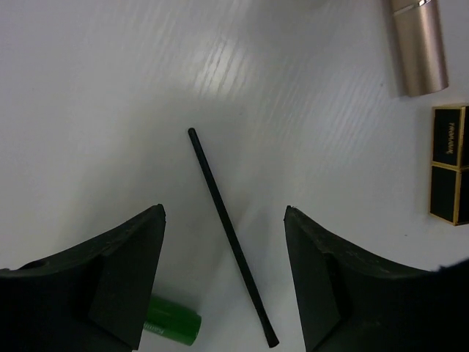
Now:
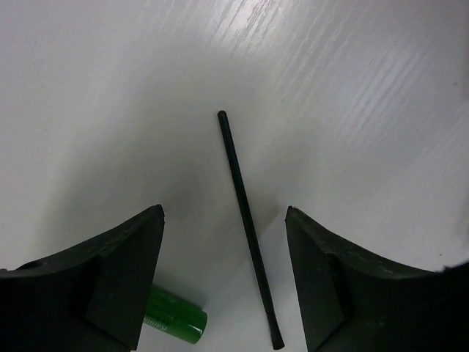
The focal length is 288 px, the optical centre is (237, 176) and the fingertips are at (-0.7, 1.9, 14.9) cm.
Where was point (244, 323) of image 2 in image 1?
[238, 325]
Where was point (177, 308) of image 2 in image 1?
[173, 312]
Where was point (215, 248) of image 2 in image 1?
[202, 255]
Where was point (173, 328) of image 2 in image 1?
[169, 331]
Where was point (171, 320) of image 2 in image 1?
[168, 324]
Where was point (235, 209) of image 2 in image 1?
[214, 215]
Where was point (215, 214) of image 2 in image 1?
[199, 222]
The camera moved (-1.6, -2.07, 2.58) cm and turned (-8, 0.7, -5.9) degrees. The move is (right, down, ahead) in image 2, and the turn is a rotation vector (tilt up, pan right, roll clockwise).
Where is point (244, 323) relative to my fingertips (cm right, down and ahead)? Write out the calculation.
In image 1: (238, 325)
Lens distortion: small
Corrected for the turn = (238, 325) rotated by (8, -0.7, 5.9) degrees = (222, 276)
Parallax in y = 276 - 323 = -47 px
Pixels from centre = 276 - 176 = 100 px
Depth = (focal length * move down - pixels from centre * move ahead) / parallax = (288 * (-2.07) - 100 * 2.58) / (-47) = (-596.16 - 258) / (-47) = -854.16 / (-47) = 18.2 cm
Right of the camera = (x - centre x) * depth / focal length = (244 - 237) * 18.2 / 288 = 0.4 cm
Down from the camera = (y - centre y) * depth / focal length = (323 - 176) * 18.2 / 288 = 9.3 cm
From the fingertips = (right, down, depth) - fingertips = (0.4, 9.3, 18.2) - (-0.7, 1.9, 14.9) = (1.1, 7.4, 3.3) cm
Between the fingers? no
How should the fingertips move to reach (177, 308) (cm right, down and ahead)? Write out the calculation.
In image 1: (173, 312)
Lens distortion: small
Corrected for the turn = (173, 312) rotated by (8, -0.7, 5.9) degrees = (162, 259)
Parallax in y = 259 - 308 = -49 px
Pixels from centre = 259 - 176 = 83 px
Depth = (focal length * move down - pixels from centre * move ahead) / parallax = (288 * (-2.07) - 83 * 2.58) / (-49) = (-596.16 - 214.14) / (-49) = -810.3 / (-49) = 16.5 cm
Right of the camera = (x - centre x) * depth / focal length = (177 - 237) * 16.5 / 288 = -3.4 cm
Down from the camera = (y - centre y) * depth / focal length = (308 - 176) * 16.5 / 288 = 7.6 cm
From the fingertips = (right, down, depth) - fingertips = (-3.4, 7.6, 16.5) - (-0.7, 1.9, 14.9) = (-2.7, 5.7, 1.6) cm
Between the fingers? no
